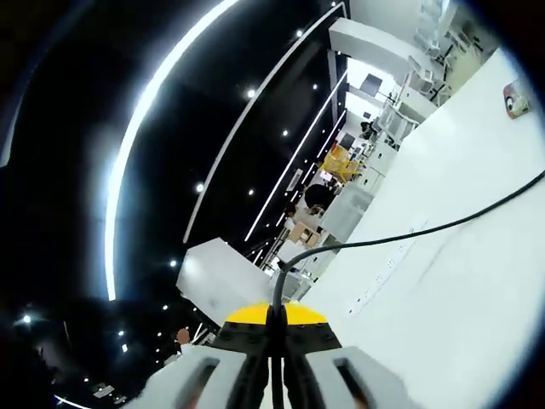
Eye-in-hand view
What's the camera depth reading for the spot at (x=278, y=239) (feet)?
approx. 17.2 feet

What's the camera depth reading for the spot at (x=312, y=238) (feet)?
approx. 10.3 feet

What's the camera depth reading for the spot at (x=137, y=227) (feet)?
approx. 7.1 feet

What's the camera depth reading for the spot at (x=273, y=95) (feet)?
approx. 9.7 feet

